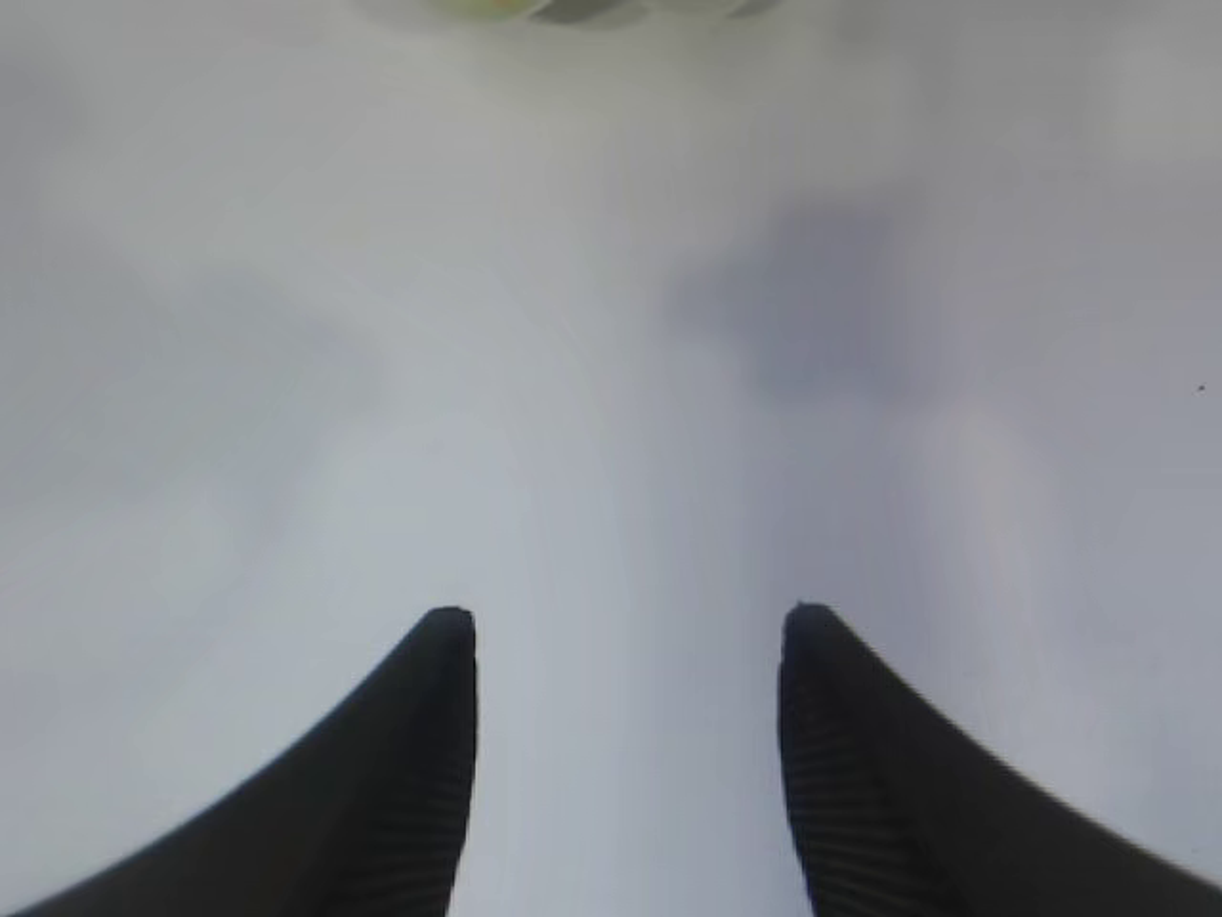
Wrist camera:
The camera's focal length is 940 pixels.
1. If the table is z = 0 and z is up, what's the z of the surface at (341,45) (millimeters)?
About 0 millimetres.
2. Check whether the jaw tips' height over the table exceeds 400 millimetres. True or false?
False.
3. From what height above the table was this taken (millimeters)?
About 311 millimetres.
